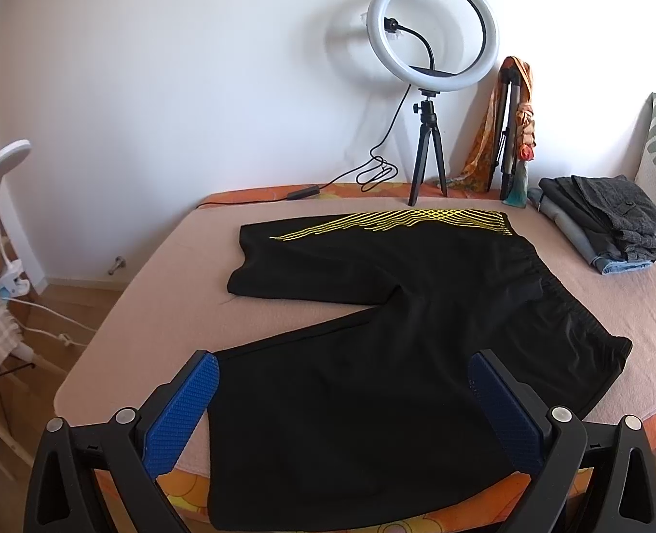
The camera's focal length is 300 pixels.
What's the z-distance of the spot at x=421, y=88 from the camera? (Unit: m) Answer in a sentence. In camera coordinates, the spot at x=421, y=88 has a depth of 0.450 m.
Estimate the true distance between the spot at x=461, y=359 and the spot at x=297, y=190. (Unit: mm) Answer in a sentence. The 3D distance between the spot at x=461, y=359 and the spot at x=297, y=190 comes to 517 mm.
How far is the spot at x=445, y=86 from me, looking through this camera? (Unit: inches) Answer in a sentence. Along the camera's viewing axis, the spot at x=445, y=86 is 17.1 in out.
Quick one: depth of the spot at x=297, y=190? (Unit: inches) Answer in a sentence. From the viewpoint of this photo, the spot at x=297, y=190 is 25.8 in away.
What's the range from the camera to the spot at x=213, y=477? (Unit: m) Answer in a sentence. From the viewpoint of this photo, the spot at x=213, y=477 is 0.187 m away.
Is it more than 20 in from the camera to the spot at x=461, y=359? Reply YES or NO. NO.
